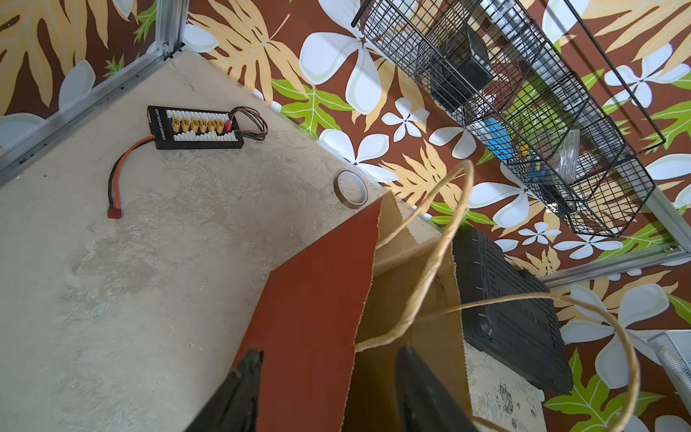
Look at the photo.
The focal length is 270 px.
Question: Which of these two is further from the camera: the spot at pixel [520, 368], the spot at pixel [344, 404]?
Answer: The spot at pixel [520, 368].

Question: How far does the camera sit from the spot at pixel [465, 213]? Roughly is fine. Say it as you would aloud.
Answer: Seventy-six centimetres.

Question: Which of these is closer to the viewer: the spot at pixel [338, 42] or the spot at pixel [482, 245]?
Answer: The spot at pixel [338, 42].

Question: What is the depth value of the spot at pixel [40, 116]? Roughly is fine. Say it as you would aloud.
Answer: Thirty-six centimetres.

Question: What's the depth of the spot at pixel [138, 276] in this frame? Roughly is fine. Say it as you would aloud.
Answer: Thirty-three centimetres.

